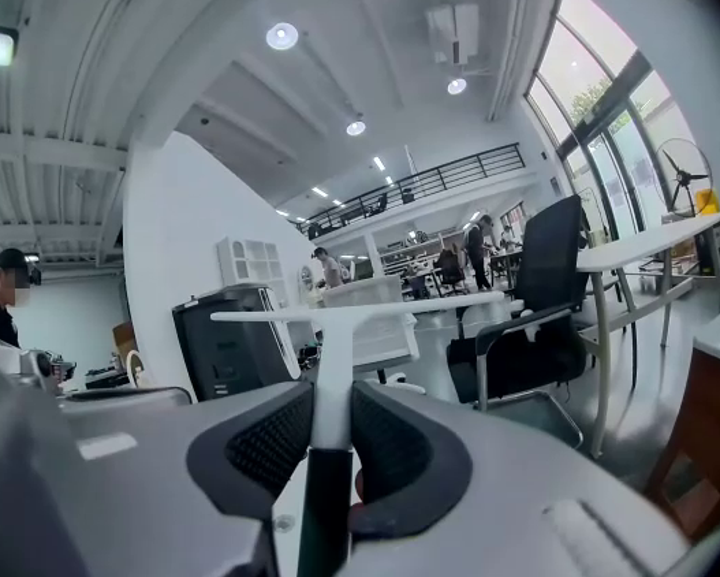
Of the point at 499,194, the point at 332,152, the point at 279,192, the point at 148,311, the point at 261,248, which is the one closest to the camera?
the point at 148,311

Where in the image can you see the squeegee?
(334, 343)

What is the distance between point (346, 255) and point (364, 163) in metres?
2.824

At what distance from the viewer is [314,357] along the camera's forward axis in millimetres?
2405

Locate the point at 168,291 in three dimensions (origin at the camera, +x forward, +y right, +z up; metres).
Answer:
(1.048, -1.278, -0.034)

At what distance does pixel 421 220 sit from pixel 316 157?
3517 millimetres

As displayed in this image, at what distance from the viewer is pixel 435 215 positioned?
507.5 cm

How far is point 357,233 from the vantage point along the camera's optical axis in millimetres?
5582

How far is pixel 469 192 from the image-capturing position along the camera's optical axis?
14.633ft

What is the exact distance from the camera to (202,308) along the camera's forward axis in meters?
1.048

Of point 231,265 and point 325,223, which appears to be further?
point 325,223

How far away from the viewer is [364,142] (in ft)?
16.293

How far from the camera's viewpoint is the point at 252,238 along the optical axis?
2903 millimetres

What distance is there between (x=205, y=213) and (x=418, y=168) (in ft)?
16.477

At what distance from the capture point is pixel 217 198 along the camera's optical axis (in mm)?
2391

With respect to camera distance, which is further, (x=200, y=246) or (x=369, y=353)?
(x=200, y=246)

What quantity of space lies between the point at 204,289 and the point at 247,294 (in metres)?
1.299

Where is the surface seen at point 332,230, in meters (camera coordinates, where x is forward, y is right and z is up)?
(5.985, -0.799, 1.744)
